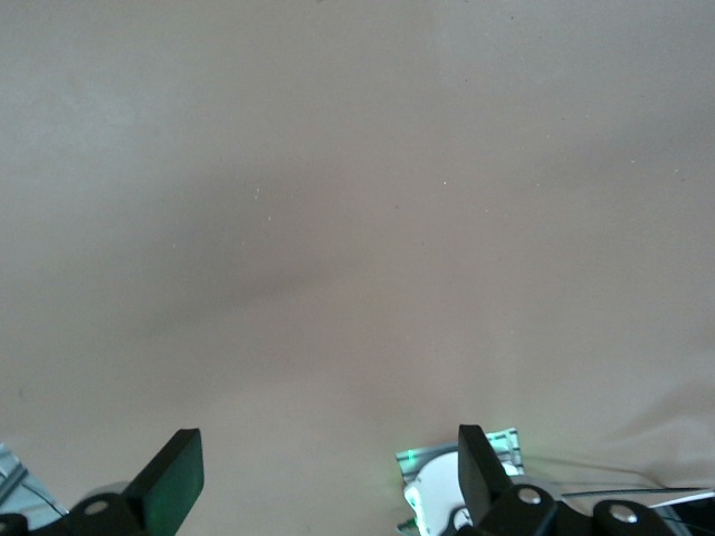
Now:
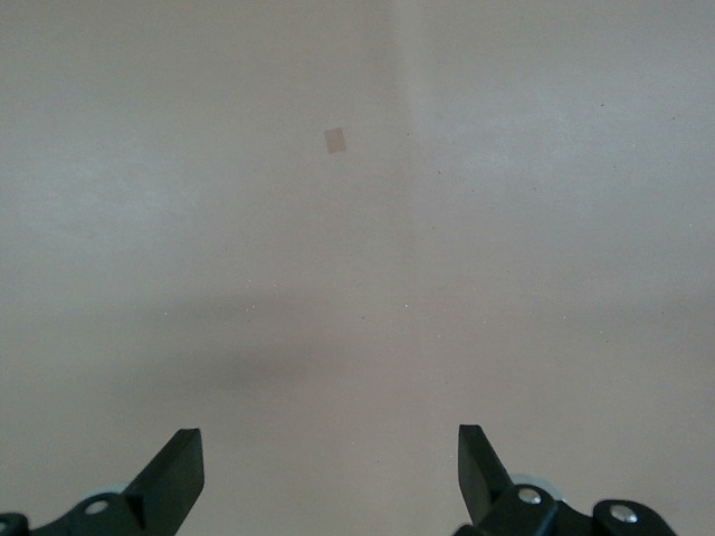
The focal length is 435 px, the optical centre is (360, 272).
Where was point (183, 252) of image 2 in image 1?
[172, 172]
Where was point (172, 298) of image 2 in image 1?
[176, 228]
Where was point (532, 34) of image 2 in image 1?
out of view
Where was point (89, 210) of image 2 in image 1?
[44, 143]
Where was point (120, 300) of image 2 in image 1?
[119, 242]
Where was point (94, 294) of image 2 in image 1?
[88, 240]
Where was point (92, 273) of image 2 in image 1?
[77, 217]
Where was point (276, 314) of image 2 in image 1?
[297, 221]
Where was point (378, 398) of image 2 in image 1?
[427, 288]
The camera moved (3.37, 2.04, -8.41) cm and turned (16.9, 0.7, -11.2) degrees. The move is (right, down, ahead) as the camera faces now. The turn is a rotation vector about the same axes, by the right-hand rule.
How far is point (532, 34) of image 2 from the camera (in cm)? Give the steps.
In image 1: out of view, so can't triangulate
Depth ≈ 54.1 cm
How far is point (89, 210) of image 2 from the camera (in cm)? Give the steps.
In image 1: (44, 143)
Lens distortion: small
Corrected for the turn = (44, 143) rotated by (-16.9, -0.7, 11.2) degrees = (73, 218)
Parallax in x = 73 - 89 = -16 px
Pixels from centre = 73 - 360 = -287 px
Depth = (focal length × move right - pixels from centre × move ahead) / parallax = (435 × 3.37 - (-287) × (-8.41)) / (-16) = (1465.95 - 2413.67) / (-16) = -947.72 / (-16) = 59.2 cm
